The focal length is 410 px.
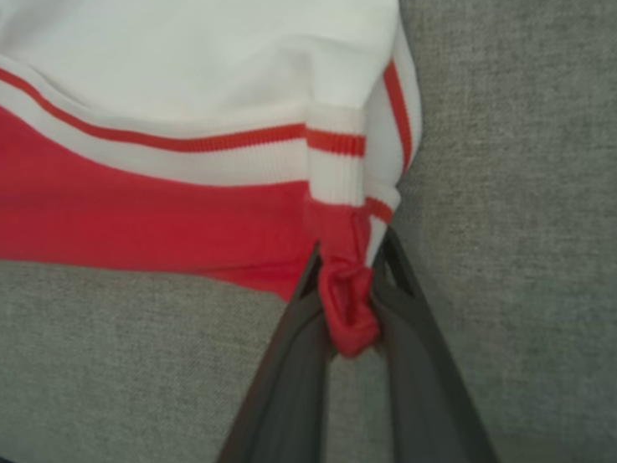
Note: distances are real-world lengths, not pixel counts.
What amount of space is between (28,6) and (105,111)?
0.169ft

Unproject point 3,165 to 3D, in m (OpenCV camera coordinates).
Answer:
(-0.103, -0.023, 0.145)

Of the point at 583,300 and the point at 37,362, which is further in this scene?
the point at 37,362

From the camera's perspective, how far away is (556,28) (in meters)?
0.083

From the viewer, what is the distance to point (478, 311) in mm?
93

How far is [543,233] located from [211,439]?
0.105 meters

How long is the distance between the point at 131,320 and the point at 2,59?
0.099m

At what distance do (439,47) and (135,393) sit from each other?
0.436 ft

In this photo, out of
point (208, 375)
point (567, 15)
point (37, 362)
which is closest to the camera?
point (567, 15)

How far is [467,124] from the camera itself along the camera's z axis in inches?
3.58

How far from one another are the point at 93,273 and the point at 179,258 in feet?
0.126

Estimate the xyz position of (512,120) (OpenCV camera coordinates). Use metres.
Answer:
(0.045, -0.024, 0.087)

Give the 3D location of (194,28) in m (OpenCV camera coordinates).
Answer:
(-0.032, -0.057, 0.115)

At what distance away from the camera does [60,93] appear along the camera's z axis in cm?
13.2

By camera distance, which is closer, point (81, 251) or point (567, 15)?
point (567, 15)

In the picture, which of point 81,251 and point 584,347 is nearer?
point 584,347

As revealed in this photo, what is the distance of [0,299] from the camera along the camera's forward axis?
0.158 metres

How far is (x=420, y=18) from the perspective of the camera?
0.094 meters

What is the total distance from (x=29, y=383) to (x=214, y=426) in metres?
0.079

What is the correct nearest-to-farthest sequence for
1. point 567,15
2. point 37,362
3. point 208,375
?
point 567,15
point 208,375
point 37,362

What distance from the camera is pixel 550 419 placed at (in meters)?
0.089

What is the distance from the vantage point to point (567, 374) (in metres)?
0.087

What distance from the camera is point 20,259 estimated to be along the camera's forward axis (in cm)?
15.0
